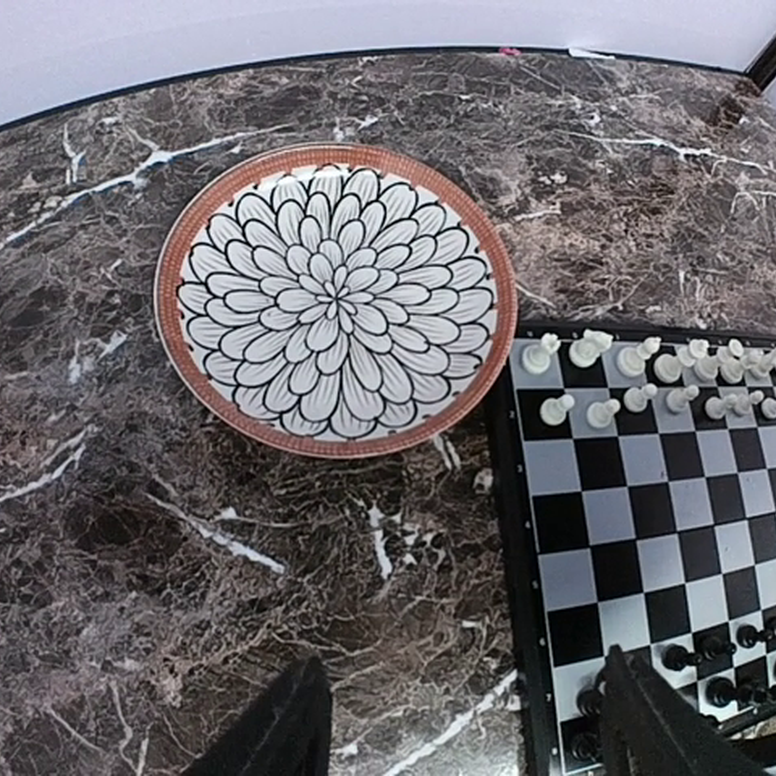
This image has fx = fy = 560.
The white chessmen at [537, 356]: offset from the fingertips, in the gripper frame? Shift 4.6 cm to the right, 2.7 cm down and 24.4 cm forward.
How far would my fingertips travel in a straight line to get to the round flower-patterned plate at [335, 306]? It's 25.8 cm.
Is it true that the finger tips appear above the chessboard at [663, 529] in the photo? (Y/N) N.
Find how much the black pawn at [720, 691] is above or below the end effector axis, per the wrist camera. About 19.1 cm down.
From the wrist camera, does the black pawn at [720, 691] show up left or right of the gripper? Easy: right.
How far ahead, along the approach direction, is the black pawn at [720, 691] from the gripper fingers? About 11.7 cm along the axis.
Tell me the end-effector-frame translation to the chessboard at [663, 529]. The fingertips will meet the chessboard at [663, 529] after a gripper-frame move of 12.4 cm to the right, 11.8 cm down and 19.1 cm forward.
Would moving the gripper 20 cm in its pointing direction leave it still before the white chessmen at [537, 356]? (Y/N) Y
